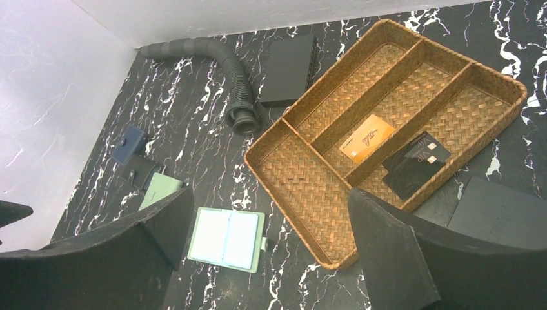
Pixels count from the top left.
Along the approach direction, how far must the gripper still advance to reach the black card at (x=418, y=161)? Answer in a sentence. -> Counting only the direction the gripper points, the black card at (x=418, y=161) is ahead of the jaw tips by 18.7 cm.
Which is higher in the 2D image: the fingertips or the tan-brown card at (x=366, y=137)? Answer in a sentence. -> The tan-brown card at (x=366, y=137) is higher in the 2D image.
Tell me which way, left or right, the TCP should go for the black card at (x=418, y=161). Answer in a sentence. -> The black card at (x=418, y=161) lies to the gripper's right.
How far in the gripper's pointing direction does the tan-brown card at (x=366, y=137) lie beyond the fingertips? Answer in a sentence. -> For the fingertips to be even with the tan-brown card at (x=366, y=137), the arm must advance 25.2 cm.
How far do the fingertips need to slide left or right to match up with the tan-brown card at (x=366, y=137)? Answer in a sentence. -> The lateral shift required before the jaws line up with the tan-brown card at (x=366, y=137) is 16.3 cm to the right.
